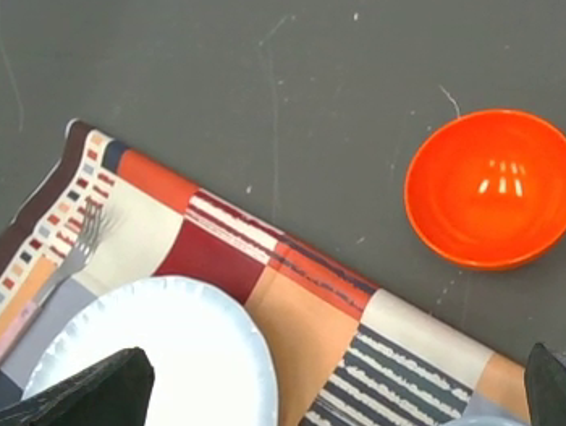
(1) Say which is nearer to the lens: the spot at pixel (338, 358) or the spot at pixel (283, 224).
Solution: the spot at pixel (338, 358)
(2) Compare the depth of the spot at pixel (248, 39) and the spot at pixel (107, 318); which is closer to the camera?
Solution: the spot at pixel (107, 318)
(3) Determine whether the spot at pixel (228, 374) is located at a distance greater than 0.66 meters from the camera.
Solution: no
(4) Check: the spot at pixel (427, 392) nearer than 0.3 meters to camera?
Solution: no
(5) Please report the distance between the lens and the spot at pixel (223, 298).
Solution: about 0.456 meters
